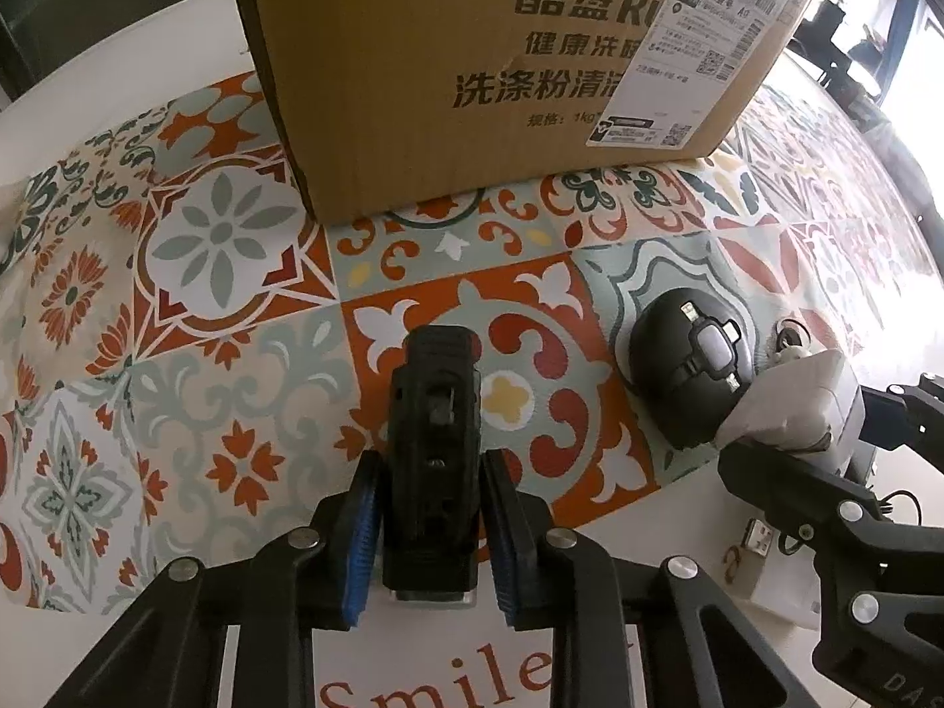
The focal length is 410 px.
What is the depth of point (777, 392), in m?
0.089
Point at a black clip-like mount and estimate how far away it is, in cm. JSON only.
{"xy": [434, 434], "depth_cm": 8.7}
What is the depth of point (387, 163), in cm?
12.5
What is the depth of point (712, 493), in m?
0.128
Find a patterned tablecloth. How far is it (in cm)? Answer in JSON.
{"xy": [217, 335], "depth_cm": 14.0}
